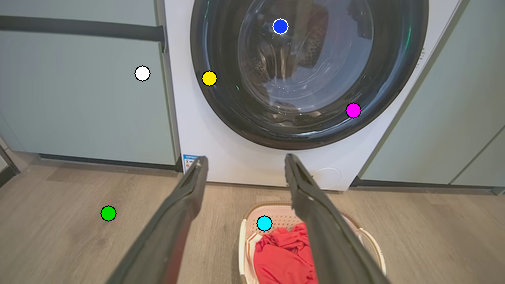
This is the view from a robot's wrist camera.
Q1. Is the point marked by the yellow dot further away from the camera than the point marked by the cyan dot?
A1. No.

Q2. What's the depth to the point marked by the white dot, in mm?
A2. 459 mm.

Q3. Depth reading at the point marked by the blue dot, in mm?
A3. 414 mm.

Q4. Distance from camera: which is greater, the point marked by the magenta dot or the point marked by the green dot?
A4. The point marked by the green dot.

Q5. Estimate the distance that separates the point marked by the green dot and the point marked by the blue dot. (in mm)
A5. 710 mm.

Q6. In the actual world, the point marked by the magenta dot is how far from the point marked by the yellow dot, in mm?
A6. 363 mm.

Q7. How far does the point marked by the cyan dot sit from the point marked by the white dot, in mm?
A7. 484 mm.

